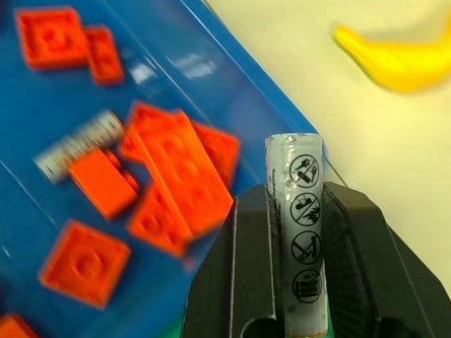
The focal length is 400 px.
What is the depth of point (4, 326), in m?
0.172
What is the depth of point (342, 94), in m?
0.286
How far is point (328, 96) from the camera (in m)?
0.282
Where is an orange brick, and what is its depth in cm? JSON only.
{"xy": [88, 259], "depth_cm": 19.0}
